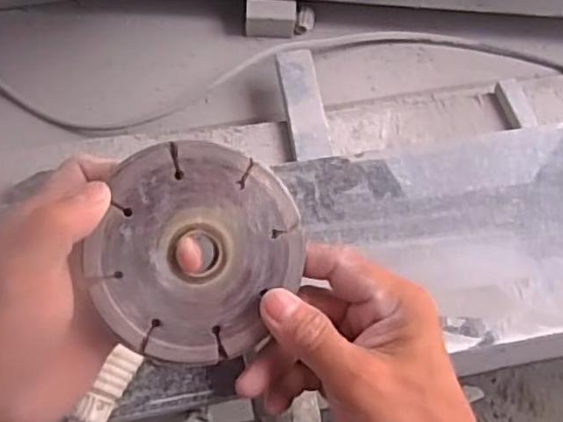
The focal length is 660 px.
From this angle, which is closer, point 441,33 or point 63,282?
point 63,282

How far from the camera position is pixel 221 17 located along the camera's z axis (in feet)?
2.784

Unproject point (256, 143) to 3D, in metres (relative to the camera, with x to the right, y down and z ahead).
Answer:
(-0.028, -0.075, 0.735)

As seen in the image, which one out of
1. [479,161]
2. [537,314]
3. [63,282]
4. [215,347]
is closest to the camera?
[63,282]

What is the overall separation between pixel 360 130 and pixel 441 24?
0.664ft

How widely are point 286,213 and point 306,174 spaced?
14.00 inches

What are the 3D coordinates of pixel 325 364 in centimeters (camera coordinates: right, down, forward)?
(2.0, 7.0, 30.0)

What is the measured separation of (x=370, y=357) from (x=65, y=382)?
140 millimetres

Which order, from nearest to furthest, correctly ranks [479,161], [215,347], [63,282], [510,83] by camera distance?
[63,282] → [215,347] → [479,161] → [510,83]

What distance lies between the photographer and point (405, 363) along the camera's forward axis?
303 mm

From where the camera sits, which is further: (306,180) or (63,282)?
(306,180)

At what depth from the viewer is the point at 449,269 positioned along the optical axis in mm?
634

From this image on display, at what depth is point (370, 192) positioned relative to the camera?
671 mm

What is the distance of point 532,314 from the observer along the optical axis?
619 mm

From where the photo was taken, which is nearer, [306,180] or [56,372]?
[56,372]

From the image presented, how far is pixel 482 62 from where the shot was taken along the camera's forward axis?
858mm

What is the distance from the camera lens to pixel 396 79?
83.5 cm

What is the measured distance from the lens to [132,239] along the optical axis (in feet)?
0.997

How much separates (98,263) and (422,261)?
0.402 metres

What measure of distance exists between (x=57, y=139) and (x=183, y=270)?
506 mm

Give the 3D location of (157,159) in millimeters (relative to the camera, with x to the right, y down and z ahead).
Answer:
(-57, -24, 307)

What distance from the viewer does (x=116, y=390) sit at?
53.7 cm

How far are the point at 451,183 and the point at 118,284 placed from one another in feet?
1.500
